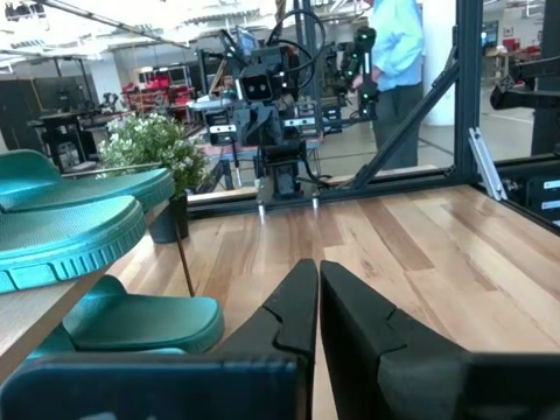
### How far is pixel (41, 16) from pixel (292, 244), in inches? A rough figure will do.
195 inches

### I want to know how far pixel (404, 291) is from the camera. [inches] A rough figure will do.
17 inches

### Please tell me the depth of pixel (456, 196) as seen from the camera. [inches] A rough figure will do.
27 inches

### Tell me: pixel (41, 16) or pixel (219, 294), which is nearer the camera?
pixel (219, 294)

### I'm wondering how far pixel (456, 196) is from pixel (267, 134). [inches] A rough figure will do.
14 inches

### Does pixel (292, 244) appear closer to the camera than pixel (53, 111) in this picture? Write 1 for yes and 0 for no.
1

